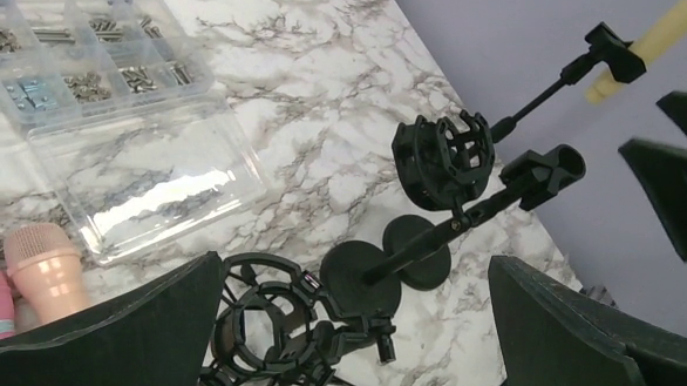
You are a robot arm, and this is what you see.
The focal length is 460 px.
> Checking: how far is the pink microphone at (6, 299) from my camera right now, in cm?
About 33.1 centimetres from the camera.
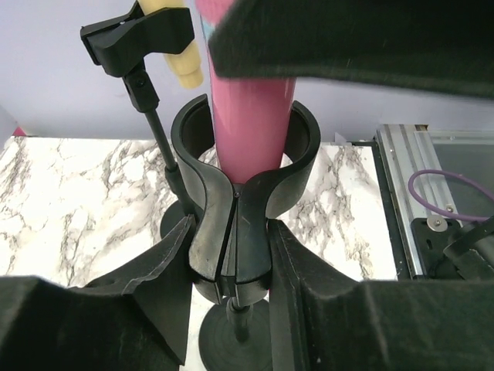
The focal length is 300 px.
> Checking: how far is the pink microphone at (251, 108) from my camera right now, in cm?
About 10.9 centimetres from the camera.
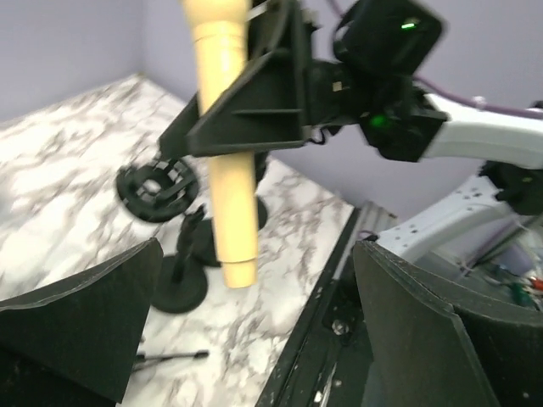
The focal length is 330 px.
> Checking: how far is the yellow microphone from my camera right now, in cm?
About 21.0 centimetres from the camera.
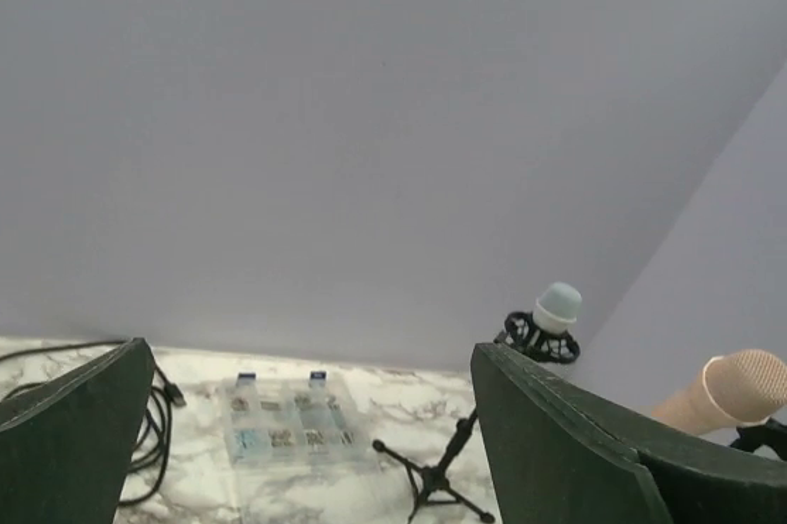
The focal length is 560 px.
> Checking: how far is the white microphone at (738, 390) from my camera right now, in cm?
About 35.9 centimetres from the camera.
